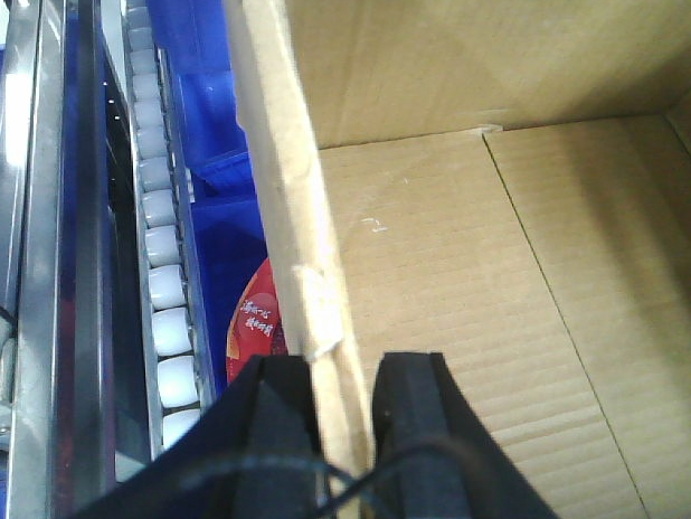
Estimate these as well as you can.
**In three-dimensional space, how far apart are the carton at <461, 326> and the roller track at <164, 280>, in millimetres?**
236

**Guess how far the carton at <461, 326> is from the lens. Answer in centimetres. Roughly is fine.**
32

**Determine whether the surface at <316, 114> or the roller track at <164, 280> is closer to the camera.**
surface at <316, 114>

